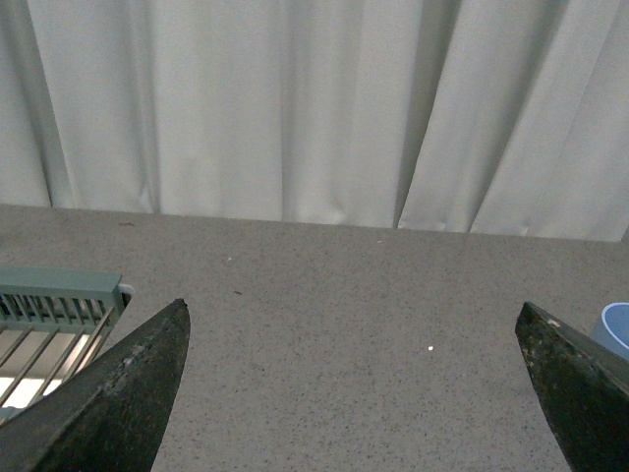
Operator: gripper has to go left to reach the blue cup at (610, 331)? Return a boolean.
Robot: false
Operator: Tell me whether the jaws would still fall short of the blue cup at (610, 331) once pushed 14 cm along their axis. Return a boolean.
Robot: true
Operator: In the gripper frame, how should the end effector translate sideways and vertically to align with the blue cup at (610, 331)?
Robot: right by 25.5 cm / down by 17.6 cm
